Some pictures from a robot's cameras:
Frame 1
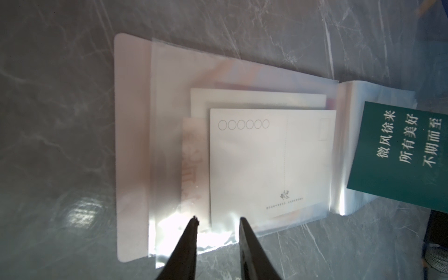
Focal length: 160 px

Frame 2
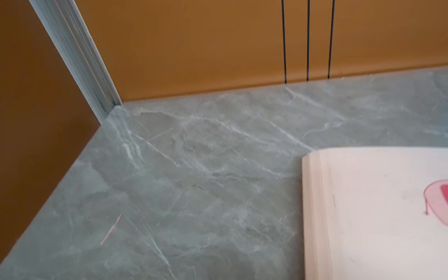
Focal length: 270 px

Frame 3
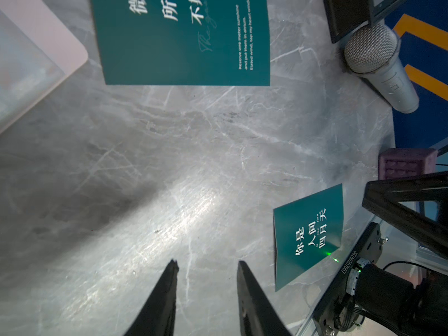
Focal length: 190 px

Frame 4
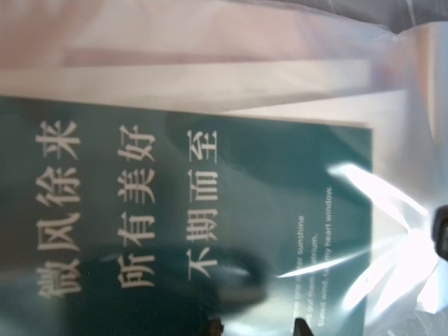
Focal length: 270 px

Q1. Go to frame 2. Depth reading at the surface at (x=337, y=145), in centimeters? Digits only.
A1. 30.7

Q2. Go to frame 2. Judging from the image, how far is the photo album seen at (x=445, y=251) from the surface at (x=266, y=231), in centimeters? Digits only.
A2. 13.5

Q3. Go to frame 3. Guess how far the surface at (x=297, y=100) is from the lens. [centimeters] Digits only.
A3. 21.0

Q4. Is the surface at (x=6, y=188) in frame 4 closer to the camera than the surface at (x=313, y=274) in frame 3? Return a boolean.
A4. true

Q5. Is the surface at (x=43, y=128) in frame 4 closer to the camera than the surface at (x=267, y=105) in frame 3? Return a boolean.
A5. true

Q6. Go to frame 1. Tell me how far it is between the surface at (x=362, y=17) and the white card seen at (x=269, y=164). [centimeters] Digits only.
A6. 22.1

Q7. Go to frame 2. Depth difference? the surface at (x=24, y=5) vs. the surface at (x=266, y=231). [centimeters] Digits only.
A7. 16.0

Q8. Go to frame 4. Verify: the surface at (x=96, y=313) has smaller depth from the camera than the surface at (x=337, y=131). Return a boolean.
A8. true

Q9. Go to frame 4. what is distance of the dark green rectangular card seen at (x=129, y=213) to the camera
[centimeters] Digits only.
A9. 9.6

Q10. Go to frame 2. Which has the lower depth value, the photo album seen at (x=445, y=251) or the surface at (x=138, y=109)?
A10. photo album seen at (x=445, y=251)

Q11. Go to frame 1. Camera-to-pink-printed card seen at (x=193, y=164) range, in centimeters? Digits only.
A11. 11.9

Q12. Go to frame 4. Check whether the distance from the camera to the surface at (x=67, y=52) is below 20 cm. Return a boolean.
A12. true

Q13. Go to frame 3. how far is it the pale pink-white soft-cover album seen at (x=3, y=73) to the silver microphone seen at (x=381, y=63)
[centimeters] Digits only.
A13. 32.7

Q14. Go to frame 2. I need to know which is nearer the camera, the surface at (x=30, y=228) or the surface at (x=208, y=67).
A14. surface at (x=30, y=228)

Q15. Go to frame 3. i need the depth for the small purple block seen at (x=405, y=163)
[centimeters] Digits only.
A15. 32.4

